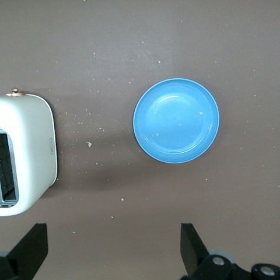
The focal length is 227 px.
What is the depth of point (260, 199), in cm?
59.2
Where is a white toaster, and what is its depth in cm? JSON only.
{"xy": [28, 146], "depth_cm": 40.6}
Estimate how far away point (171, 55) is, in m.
0.513
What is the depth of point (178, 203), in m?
0.594
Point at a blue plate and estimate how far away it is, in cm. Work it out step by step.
Position in the image: (176, 120)
Edge pixels: (133, 121), (219, 121)
Size in the image = 219 - 133 = 86 px
Real size ≈ 19.9 cm
Distance from the camera = focal length × real size / size in the image = 227 × 19.9 / 86 = 52.5 cm
